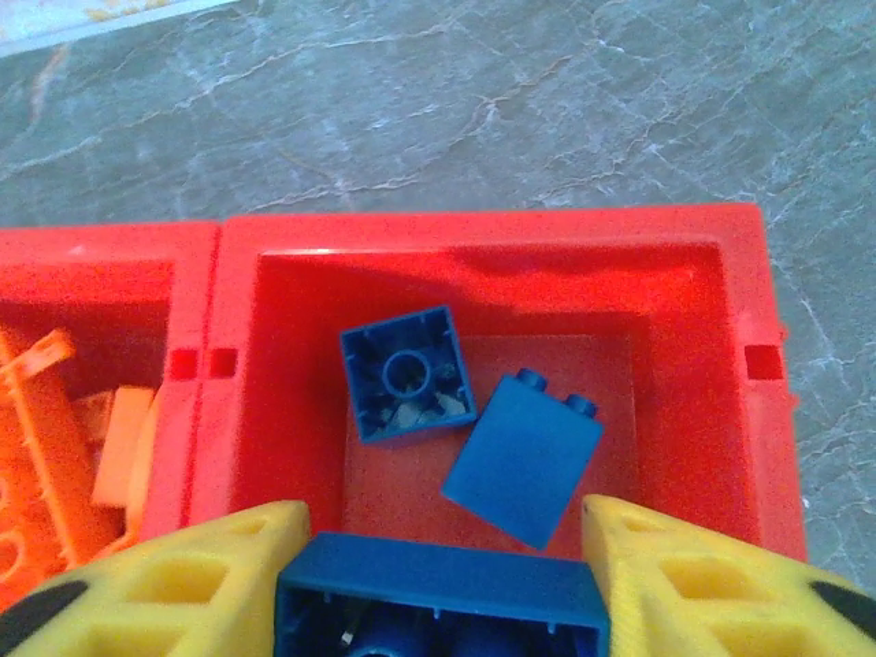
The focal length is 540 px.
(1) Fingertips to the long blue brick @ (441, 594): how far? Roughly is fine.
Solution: Approximately 2 cm.
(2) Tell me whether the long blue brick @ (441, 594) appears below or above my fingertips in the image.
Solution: Below.
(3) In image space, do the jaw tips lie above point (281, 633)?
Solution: Yes.
